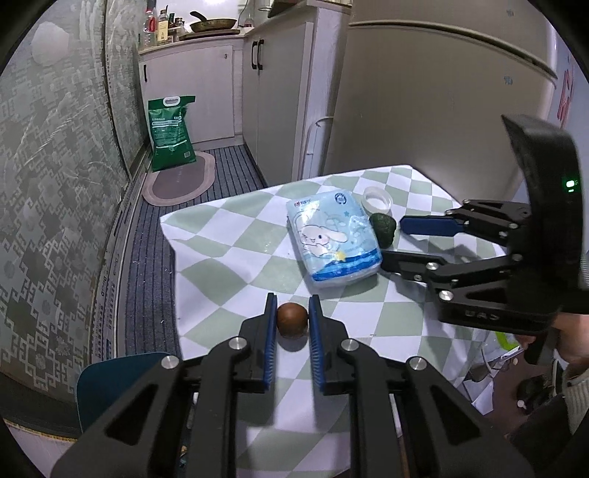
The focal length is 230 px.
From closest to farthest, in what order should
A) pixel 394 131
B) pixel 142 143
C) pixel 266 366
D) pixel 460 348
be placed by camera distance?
pixel 266 366 → pixel 460 348 → pixel 394 131 → pixel 142 143

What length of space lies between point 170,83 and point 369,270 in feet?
4.436

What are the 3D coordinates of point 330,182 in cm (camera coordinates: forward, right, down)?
(22.0, 3.8, -6.1)

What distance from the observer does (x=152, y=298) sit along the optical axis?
0.582 m

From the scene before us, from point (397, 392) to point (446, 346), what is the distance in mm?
79

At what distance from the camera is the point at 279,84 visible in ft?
1.768

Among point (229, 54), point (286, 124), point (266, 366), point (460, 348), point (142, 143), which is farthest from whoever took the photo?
point (142, 143)

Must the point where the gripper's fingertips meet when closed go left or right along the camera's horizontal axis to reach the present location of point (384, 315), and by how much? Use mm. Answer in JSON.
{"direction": "right", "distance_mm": 58}

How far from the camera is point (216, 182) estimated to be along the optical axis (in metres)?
1.017

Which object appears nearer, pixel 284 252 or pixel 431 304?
pixel 431 304

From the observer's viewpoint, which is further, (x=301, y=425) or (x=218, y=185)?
(x=218, y=185)

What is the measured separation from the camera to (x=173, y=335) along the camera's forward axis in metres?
0.519

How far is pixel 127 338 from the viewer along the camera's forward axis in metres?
0.481

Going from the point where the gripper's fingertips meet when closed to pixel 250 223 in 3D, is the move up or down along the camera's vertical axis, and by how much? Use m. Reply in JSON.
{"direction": "up", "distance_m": 0.051}

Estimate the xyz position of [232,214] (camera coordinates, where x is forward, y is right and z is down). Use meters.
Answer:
(0.181, -0.049, -0.024)

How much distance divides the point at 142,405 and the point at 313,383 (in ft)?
0.260

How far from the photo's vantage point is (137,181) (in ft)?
2.825

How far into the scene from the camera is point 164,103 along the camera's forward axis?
0.916 metres

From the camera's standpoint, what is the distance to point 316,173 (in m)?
0.598

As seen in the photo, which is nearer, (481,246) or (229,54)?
(481,246)

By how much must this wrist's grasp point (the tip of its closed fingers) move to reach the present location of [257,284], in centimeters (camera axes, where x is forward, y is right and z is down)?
(1.9, -2.3, -0.7)

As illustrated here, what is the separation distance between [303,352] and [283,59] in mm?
669

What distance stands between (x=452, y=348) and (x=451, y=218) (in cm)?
10.3

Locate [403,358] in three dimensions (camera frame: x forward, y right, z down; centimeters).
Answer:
(10.2, 6.2, 6.4)

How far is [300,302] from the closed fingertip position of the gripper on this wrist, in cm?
1.2

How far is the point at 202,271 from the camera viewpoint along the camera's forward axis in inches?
5.15

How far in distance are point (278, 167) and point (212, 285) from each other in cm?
64.8
